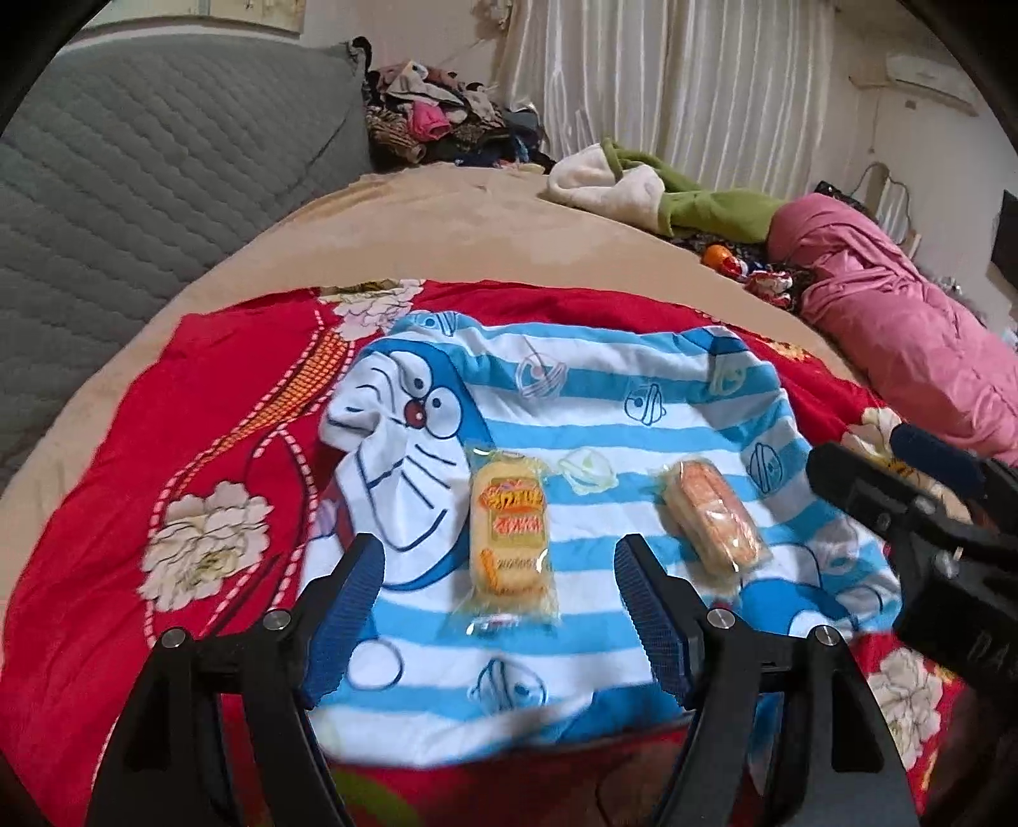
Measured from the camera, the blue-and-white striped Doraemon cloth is 0.28 metres away.
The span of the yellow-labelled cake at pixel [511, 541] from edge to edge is 0.04 metres.
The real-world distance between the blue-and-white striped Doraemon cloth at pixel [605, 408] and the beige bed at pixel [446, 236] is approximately 0.44 metres.
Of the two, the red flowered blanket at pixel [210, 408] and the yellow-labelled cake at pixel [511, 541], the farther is the red flowered blanket.
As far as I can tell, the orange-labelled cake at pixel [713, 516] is 0.20 metres from the camera.
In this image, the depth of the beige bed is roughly 0.57 metres.
